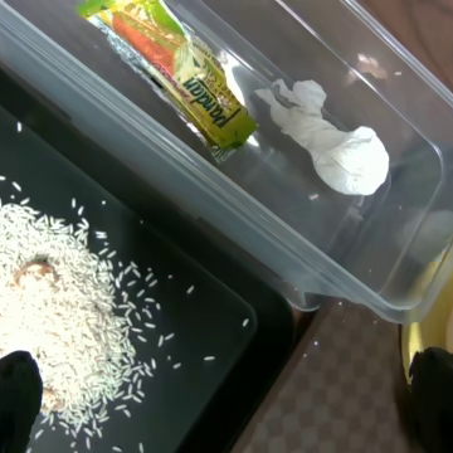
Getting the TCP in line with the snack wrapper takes 3.2 centimeters to the left and 4.2 centimeters up.
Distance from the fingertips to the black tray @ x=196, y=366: 19.2 centimeters.
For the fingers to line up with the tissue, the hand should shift 7.7 centimeters to the right.
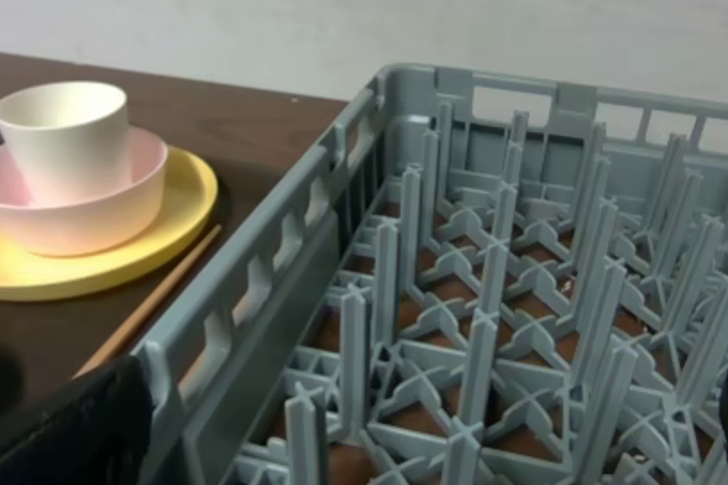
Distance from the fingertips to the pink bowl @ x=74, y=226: 33.6 centimeters.
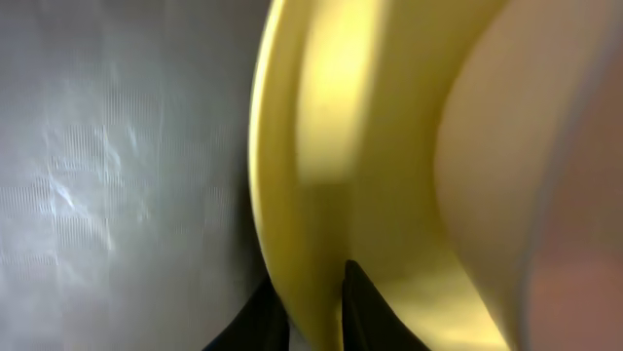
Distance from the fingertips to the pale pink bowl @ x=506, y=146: 7.1 centimeters.
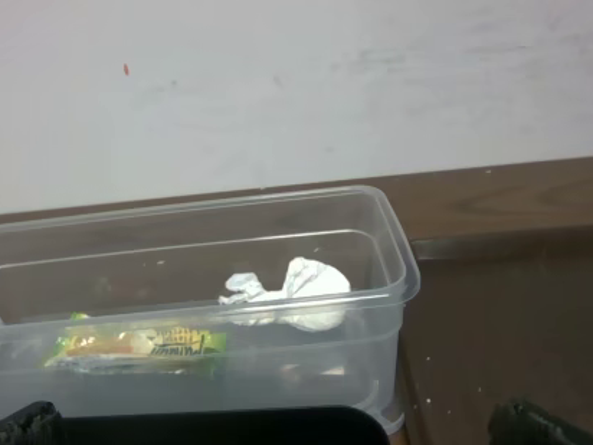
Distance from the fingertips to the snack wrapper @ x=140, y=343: 16.1 centimeters.
